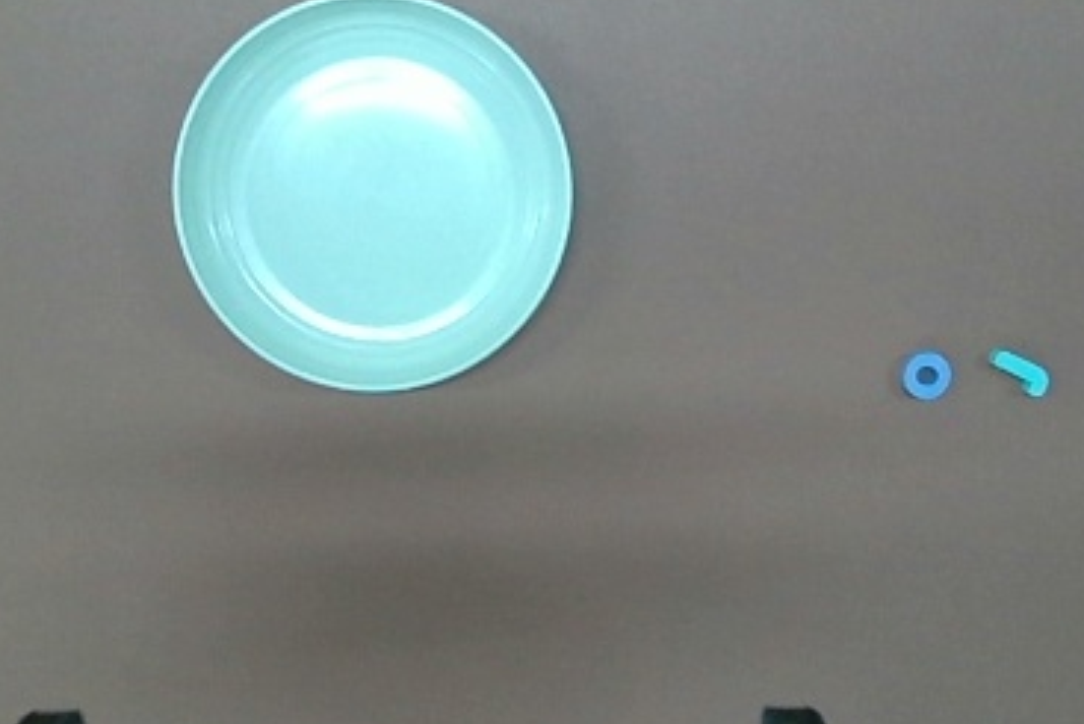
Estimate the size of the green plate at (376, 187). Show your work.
Physical size ~ 19.8 cm
Edges: (231, 49), (515, 333)
Apparent size = sqrt((515 - 231)**2 + (333 - 49)**2) = 402 px
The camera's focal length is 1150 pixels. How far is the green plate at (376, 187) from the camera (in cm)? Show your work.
Distance = focal length * physical size / apparent size = 1150 * 19.8 / 402 = 56.6 cm
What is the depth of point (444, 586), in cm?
61.5
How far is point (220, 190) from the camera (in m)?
0.57
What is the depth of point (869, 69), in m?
0.58
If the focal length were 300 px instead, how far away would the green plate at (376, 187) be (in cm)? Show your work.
Distance = focal length * physical size / apparent size = 300 * 19.8 / 402 = 14.8 cm
